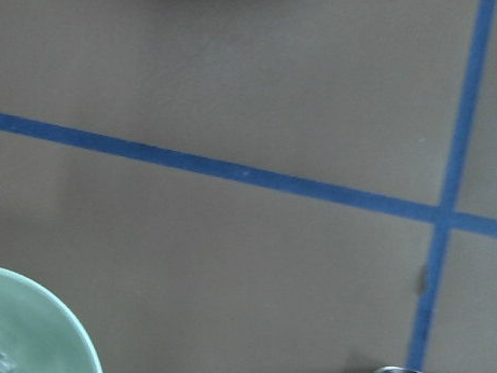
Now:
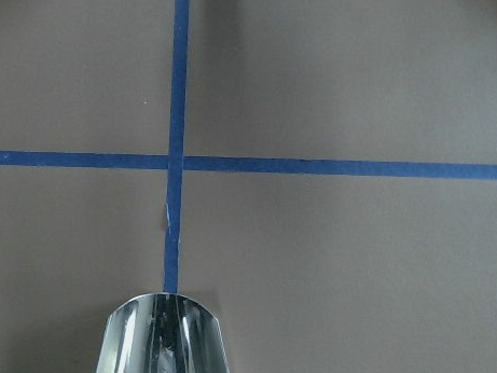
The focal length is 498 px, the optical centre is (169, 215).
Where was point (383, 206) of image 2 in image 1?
out of view
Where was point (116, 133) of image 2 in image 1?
[381, 170]
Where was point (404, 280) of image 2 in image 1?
out of view
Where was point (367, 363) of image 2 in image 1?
out of view
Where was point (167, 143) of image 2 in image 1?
[438, 194]
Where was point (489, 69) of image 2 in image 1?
out of view
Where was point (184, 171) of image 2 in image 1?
[453, 230]
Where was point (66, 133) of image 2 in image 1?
[321, 158]
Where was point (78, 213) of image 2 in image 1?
[320, 256]
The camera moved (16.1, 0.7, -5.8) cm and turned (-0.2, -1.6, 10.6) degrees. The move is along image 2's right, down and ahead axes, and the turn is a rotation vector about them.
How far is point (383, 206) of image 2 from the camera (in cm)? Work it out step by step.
Same point in image 1: out of view, so can't triangulate
Estimated depth ~ 33.6 cm
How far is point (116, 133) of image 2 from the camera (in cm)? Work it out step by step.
Same point in image 1: (381, 170)
Lens distortion: small
Without the rotation = (381, 170) rotated by (0.2, 1.6, -10.6) degrees = (385, 128)
Shift in x = 385 - 116 = 269 px
Pixels from centre = 385 - 169 = 216 px
Depth = (focal length * move right - pixels from centre * move ahead) / shift = (498 * 16.1 - 216 * (-5.8)) / 269 = (8017.8 - (-1252.8)) / 269 = 9270.6 / 269 = 34.5 cm
